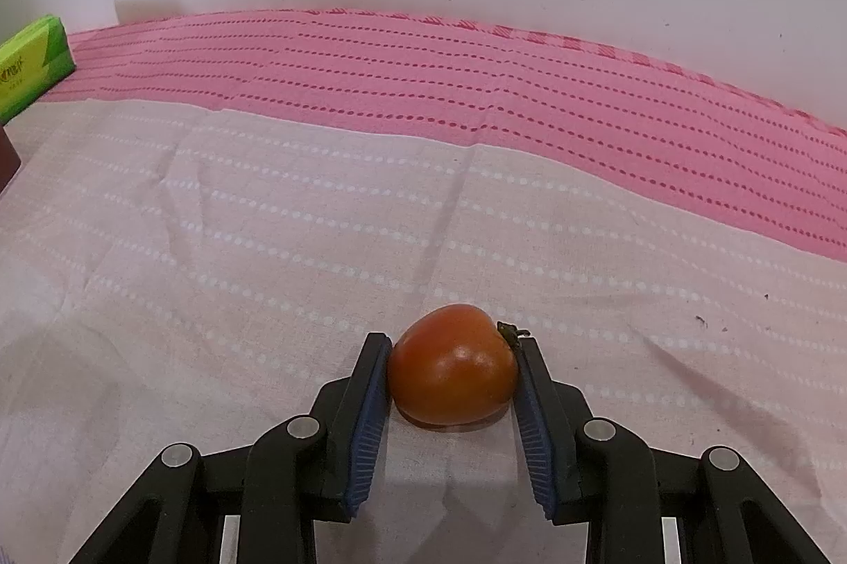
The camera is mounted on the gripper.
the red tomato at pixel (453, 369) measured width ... 3.3 cm
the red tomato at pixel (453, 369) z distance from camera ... 10.2 cm
